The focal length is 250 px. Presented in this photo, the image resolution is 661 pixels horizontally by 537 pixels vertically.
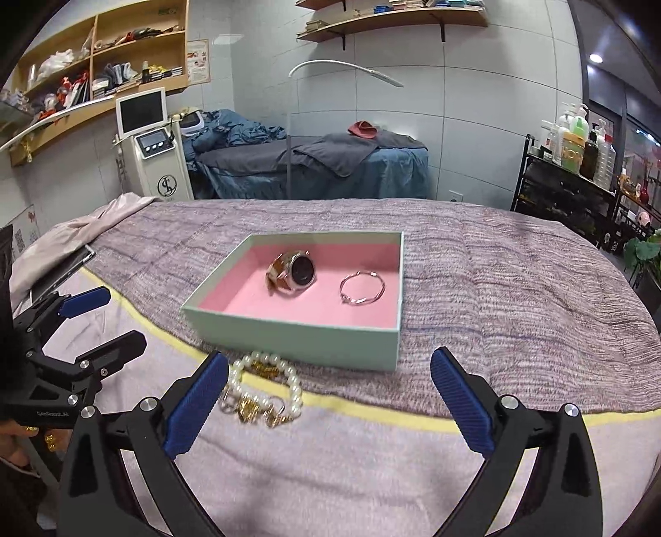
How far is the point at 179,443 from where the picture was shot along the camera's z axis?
0.182ft

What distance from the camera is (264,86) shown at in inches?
70.60

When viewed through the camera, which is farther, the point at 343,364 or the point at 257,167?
the point at 257,167

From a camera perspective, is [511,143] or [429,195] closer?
[511,143]

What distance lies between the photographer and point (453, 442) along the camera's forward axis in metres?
0.127

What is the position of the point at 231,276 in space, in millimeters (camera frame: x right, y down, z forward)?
(-119, -3, 290)

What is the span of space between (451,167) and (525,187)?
2.146 ft

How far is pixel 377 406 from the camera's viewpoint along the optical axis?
0.539 ft

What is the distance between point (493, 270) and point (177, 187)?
1638 millimetres

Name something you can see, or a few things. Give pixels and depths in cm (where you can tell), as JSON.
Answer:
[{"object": "pearl bracelet", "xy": [265, 380]}, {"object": "thin silver bangle", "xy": [362, 287]}, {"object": "watch", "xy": [294, 273], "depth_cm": 27.9}, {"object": "grey-mauve knit blanket", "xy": [496, 289], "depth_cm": 23.6}, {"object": "mint box", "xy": [289, 331], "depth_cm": 18.4}]

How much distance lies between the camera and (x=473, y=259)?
0.284 meters

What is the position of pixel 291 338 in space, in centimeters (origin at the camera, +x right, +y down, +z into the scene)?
(-2.9, 4.6, 18.9)

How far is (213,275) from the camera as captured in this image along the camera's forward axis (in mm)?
259

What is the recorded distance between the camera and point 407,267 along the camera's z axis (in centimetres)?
29.9

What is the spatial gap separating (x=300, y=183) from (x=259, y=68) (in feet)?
6.127

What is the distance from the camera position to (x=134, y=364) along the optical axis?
20.5 centimetres

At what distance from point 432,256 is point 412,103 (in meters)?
1.282

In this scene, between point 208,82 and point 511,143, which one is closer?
point 511,143
